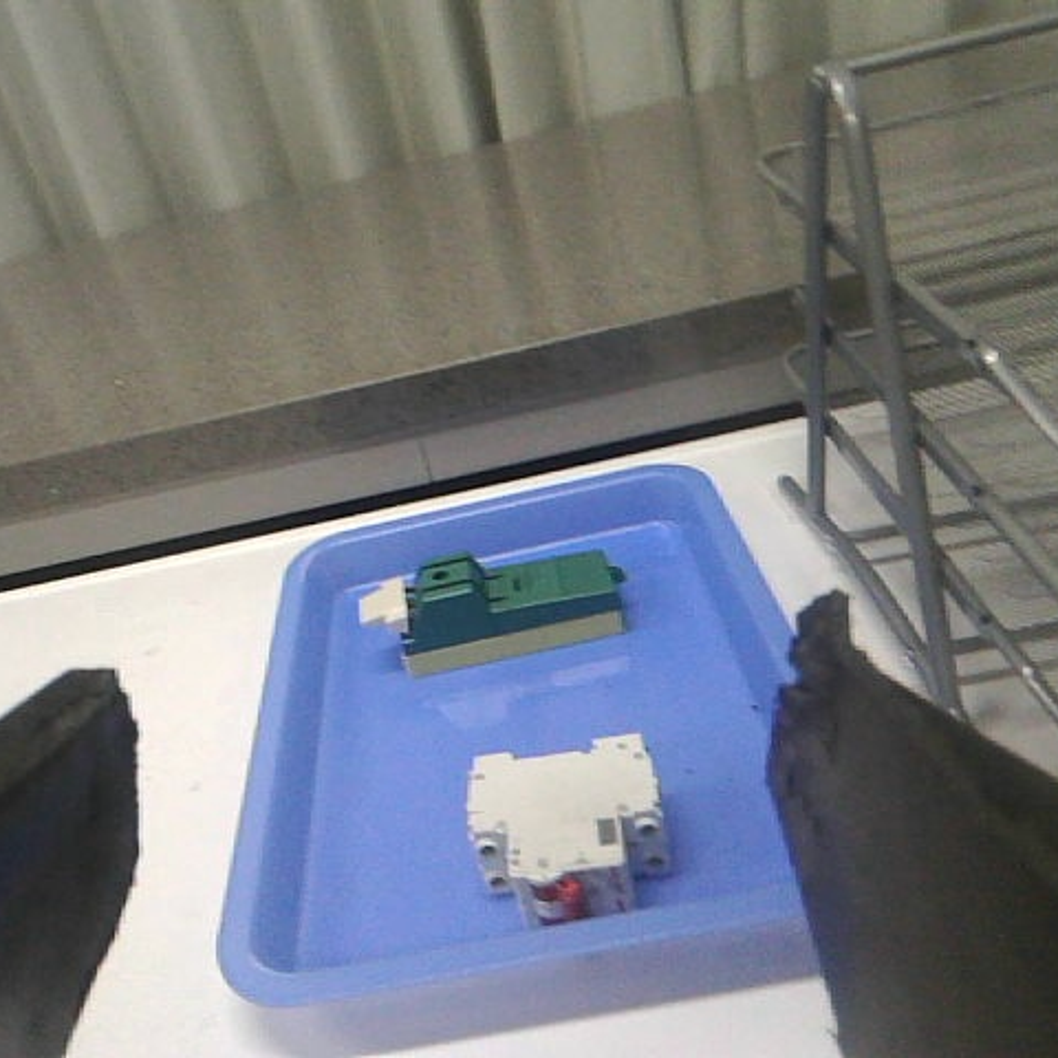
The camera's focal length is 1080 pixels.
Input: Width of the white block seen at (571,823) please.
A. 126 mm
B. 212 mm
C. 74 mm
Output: C
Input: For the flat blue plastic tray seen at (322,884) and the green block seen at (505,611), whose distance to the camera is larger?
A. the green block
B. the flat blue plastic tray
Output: A
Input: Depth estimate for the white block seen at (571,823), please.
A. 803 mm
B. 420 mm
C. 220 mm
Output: B
